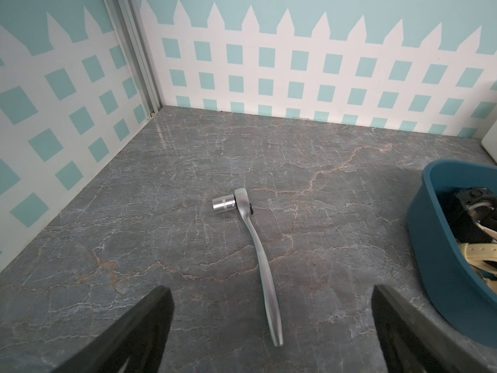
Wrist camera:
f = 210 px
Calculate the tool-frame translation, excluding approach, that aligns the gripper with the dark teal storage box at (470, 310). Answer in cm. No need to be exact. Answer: Shift 15cm to the right and 7cm down.
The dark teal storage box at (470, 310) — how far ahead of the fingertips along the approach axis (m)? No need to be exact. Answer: Looks like 0.04m.
